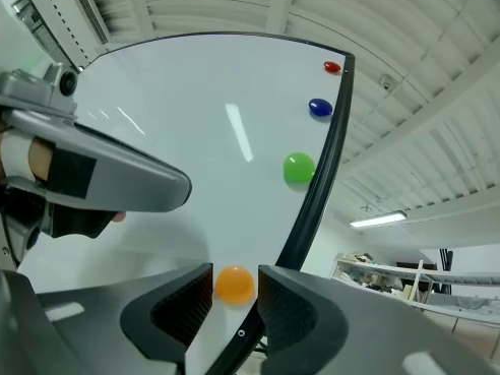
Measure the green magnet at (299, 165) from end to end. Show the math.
True size ≈ 2.9 cm
Opposite edges: (299, 152), (299, 183)
Apparent size = 183 − 152 = 31 px
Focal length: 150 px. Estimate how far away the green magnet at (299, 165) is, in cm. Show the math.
Depth = focal length × true size / apparent size = 150 × 2.9 / 31 = 14.0 cm
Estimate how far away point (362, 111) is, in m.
1.23
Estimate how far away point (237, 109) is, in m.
0.15
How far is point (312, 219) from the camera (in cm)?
12.3
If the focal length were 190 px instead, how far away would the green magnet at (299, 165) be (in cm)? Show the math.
Depth = focal length × true size / apparent size = 190 × 2.9 / 31 = 17.8 cm
